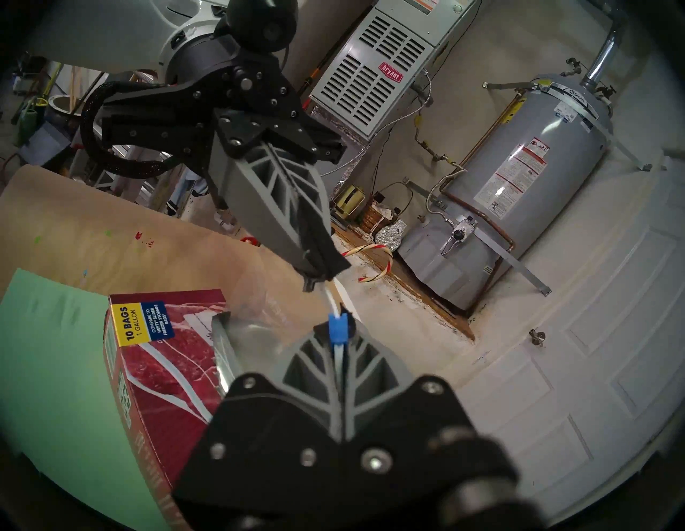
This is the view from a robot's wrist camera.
1. Which sits in front relative to the camera, pixel (527, 387) or pixel (440, 273)? Reply in plain English.
Between pixel (527, 387) and pixel (440, 273), the one that comes first in depth is pixel (527, 387).
2. Who's closer to the camera, pixel (394, 148) or pixel (560, 112)? Reply in plain English.
Of the two, pixel (394, 148) and pixel (560, 112), the one nearest the camera is pixel (560, 112).
3. In the actual world, pixel (524, 120) is how far from pixel (302, 47)? (Unit: m) Reply in plain English.
Pixel (302, 47) lies at a distance from pixel (524, 120) of about 1.26 metres.
4. how far away is pixel (524, 120) from the camera in this shot
(Unit: m) Reply in plain English.
The camera depth at pixel (524, 120) is 1.24 metres.
5. Now find how far pixel (512, 192) is from pixel (527, 387). (Unit: m) Reply in plain English.
The Euclidean distance from pixel (527, 387) to pixel (512, 192) measures 0.94 metres.
6. Estimate the distance between the camera and pixel (302, 47). (Unit: m) Reply in plain English.
The range from the camera to pixel (302, 47) is 1.25 metres.
7. Say whether pixel (512, 192) is located less than 0.6 metres from the camera that shot this. Reply YES or NO.
NO
